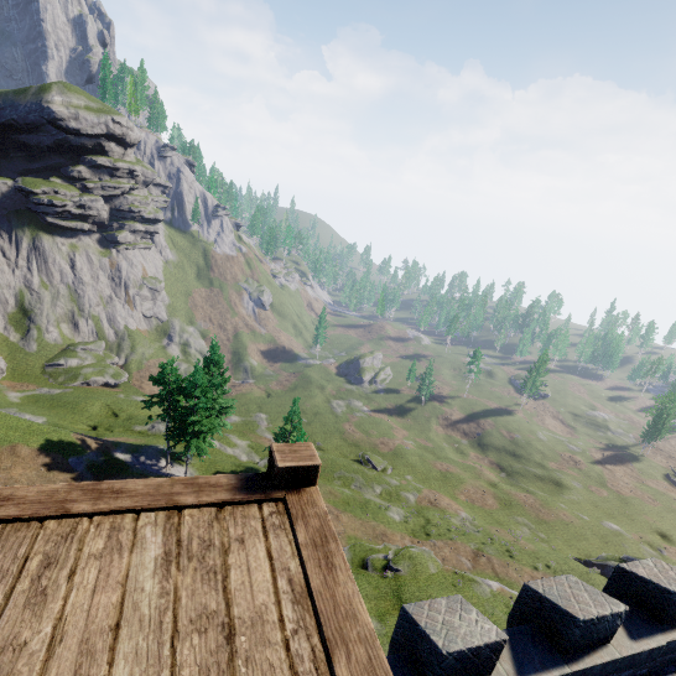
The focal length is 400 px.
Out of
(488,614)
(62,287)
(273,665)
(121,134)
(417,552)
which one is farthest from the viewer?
(121,134)

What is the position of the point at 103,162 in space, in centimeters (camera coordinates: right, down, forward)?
(-4195, -3102, 7061)

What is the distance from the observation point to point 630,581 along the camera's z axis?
9322 mm

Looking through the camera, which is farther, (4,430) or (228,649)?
(4,430)

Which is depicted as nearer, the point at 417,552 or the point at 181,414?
the point at 417,552

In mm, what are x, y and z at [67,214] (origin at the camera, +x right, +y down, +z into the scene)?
(-46760, -21052, 67776)

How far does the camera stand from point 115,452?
39.5 meters

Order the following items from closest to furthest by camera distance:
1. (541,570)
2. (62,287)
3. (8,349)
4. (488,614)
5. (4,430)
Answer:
(488,614), (4,430), (541,570), (8,349), (62,287)

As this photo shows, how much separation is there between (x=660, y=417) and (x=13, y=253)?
120413 millimetres

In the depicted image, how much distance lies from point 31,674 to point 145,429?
2263 inches

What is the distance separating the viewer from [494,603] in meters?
29.2

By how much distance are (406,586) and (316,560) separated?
104ft

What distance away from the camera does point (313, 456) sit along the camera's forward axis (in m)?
2.79

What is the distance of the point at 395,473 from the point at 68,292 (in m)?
62.6

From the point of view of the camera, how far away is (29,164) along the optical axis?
6747cm

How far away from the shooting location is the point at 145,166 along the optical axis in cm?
8014

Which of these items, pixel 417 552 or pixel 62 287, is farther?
pixel 62 287

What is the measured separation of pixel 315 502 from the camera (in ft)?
8.66

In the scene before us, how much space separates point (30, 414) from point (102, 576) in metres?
58.1

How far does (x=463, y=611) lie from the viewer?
737 centimetres

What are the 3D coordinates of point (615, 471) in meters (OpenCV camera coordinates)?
(50.55, 24.49, 72.93)

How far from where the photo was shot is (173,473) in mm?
41138

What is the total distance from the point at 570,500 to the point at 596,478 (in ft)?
40.8
